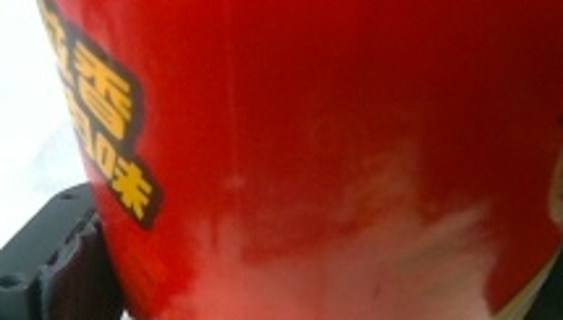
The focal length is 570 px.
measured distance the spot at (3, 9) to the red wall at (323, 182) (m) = 0.263
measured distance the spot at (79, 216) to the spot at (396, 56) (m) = 0.056
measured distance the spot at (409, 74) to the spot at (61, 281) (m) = 0.051
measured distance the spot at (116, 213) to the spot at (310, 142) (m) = 0.028
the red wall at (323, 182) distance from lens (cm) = 4.9
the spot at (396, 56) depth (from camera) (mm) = 42
